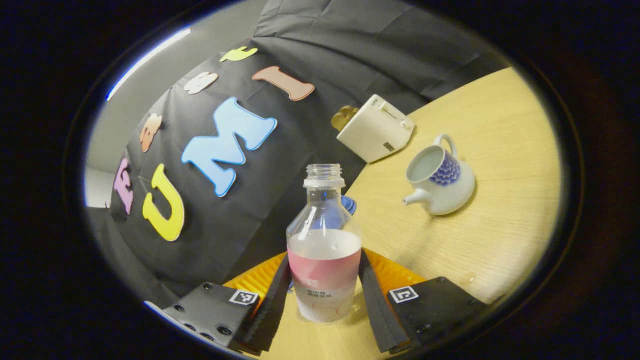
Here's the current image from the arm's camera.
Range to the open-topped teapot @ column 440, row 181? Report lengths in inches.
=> approx. 5.2 inches
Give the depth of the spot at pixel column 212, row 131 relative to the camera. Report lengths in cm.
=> approx. 51.2 centimetres
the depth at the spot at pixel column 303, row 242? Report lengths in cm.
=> approx. 10.9 centimetres
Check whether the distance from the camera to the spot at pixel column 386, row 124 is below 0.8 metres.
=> yes
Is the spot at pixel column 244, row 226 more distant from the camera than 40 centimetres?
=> yes
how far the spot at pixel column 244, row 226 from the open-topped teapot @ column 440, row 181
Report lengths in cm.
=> approx. 60.6 centimetres
